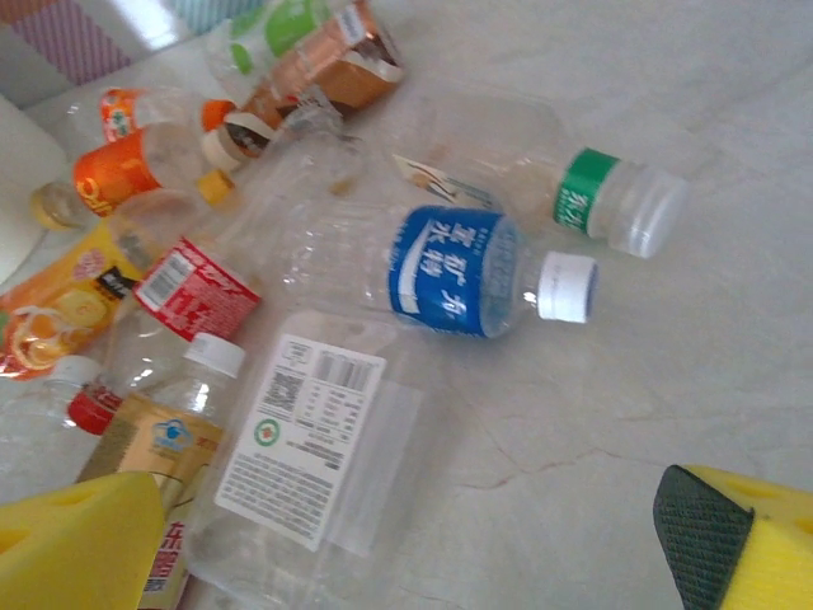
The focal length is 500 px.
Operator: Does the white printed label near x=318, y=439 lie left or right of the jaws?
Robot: left
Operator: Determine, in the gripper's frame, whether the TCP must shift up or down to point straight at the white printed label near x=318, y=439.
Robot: down
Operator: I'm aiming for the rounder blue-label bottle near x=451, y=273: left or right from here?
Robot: right
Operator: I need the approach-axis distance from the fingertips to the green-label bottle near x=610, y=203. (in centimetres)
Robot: 15.5
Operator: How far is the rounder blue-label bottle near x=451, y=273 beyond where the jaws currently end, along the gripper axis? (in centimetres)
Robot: 13.5
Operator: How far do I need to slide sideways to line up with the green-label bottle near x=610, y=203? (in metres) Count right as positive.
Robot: +0.093
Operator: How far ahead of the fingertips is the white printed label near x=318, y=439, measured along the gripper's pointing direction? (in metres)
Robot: 0.105
